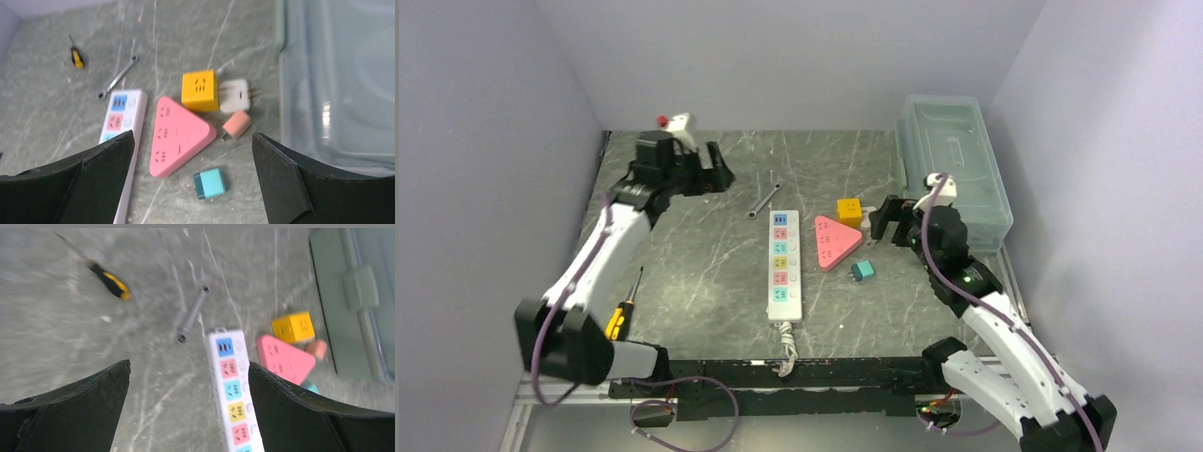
Using depth, how far is the teal plug at [211, 183] from the surface at [207, 108] (meters)?
Answer:
0.129 metres.
Farther one, the surface at [340, 65] or the teal plug at [211, 183]?
Answer:
The teal plug at [211, 183].
how far is the surface at [218, 121] from the surface at [159, 118] in real life
Use meters.
Answer:
0.114 metres.
Is it the surface at [218, 121] or the surface at [381, 65] that's farther from the camera?
Answer:
The surface at [218, 121].
If I'm looking through this camera, how far away is the surface at [159, 118] (meters)?
Answer:
0.386 metres.
